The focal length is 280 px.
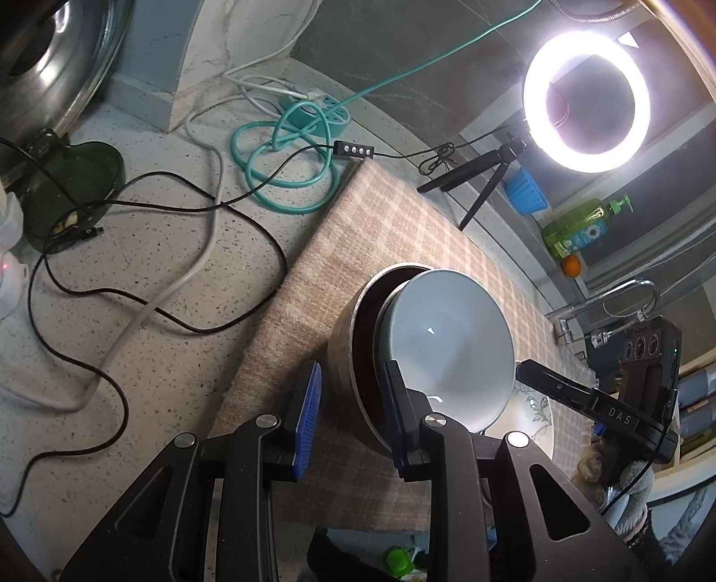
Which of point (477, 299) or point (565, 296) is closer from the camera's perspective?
point (477, 299)

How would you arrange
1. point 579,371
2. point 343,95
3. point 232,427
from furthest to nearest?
1. point 579,371
2. point 343,95
3. point 232,427

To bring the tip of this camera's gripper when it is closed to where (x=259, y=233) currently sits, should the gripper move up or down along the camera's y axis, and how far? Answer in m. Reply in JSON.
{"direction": "up", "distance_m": 0.095}

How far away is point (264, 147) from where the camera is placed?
270 millimetres

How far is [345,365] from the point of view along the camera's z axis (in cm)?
13.8

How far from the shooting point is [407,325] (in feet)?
0.545

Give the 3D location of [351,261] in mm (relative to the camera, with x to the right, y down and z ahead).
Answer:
(-2, -33, 254)

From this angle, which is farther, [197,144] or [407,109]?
[407,109]

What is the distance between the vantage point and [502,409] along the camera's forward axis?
0.152 metres

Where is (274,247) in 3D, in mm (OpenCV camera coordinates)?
(-74, -47, 250)

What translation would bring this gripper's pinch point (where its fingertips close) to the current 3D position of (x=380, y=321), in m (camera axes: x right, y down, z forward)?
(0.015, -0.021, 0.022)

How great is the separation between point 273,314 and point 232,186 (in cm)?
15.4

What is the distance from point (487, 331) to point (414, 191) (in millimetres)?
264

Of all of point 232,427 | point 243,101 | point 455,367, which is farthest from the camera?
point 243,101

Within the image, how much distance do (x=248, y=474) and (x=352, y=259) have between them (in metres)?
0.218

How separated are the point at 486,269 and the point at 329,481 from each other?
0.382m

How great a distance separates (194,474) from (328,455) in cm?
14.2

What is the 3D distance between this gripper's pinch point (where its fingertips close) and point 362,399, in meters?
0.019

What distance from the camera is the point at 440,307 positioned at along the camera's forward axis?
0.178 meters

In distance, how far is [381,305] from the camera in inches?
6.39

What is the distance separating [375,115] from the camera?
42.2 cm

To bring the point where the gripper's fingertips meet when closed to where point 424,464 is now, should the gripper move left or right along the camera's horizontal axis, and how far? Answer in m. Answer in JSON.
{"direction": "right", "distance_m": 0.021}

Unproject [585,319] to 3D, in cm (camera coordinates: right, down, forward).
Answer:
(76.1, 7.3, 66.0)

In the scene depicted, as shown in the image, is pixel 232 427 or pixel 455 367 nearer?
pixel 232 427

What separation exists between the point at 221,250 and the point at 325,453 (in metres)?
0.186

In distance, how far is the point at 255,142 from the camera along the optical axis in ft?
0.944

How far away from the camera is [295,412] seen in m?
0.083
